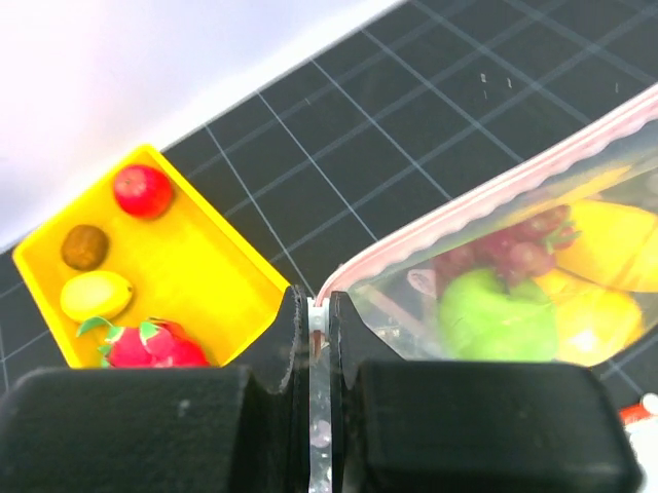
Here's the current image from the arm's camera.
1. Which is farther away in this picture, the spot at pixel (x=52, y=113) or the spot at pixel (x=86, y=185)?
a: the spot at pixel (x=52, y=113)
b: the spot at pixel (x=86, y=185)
b
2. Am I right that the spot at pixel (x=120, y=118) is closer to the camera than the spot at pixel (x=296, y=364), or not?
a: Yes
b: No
b
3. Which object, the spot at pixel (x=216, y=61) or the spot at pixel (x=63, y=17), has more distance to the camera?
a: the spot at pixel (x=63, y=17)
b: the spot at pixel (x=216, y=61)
b
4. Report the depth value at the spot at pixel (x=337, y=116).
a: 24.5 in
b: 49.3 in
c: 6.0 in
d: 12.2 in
a
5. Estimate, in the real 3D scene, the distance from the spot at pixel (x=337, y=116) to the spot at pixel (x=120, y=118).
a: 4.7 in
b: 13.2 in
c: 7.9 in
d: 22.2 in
b
